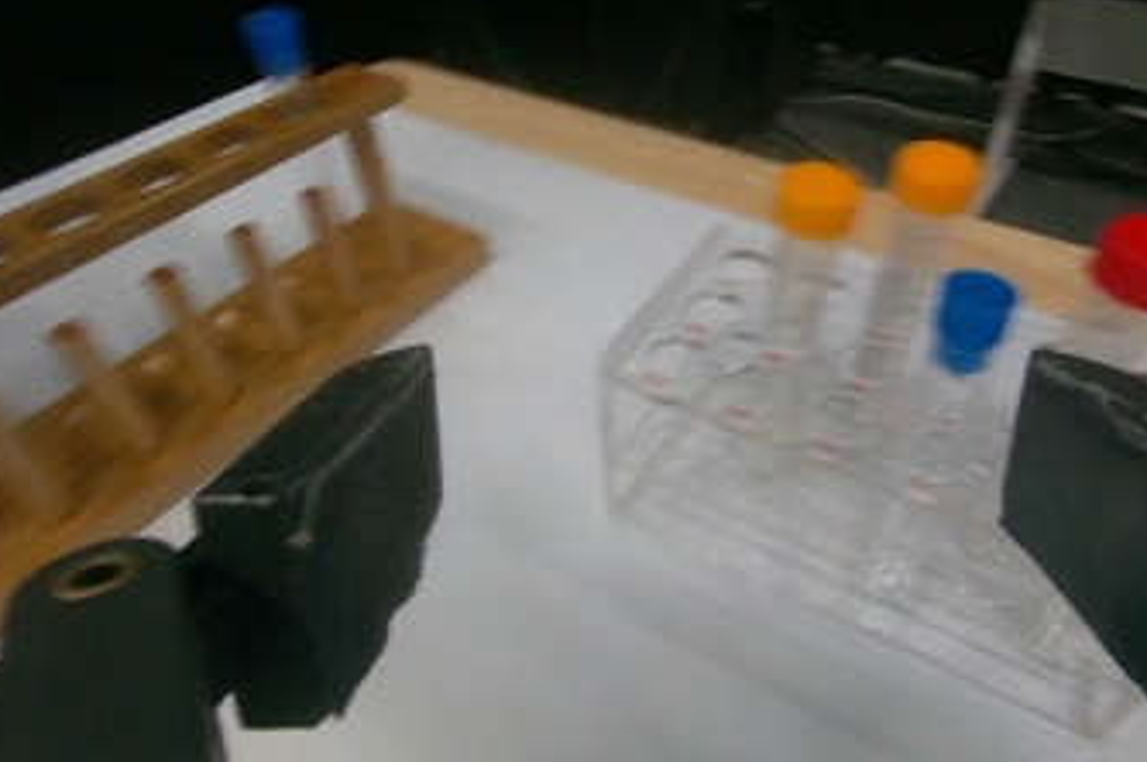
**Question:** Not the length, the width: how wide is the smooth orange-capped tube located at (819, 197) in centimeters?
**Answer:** 1.9 cm.

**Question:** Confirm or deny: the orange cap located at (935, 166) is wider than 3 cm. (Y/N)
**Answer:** N.

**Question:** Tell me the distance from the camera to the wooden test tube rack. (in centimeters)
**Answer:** 25.1 cm.

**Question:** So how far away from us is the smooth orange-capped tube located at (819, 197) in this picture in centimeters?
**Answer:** 17.8 cm.

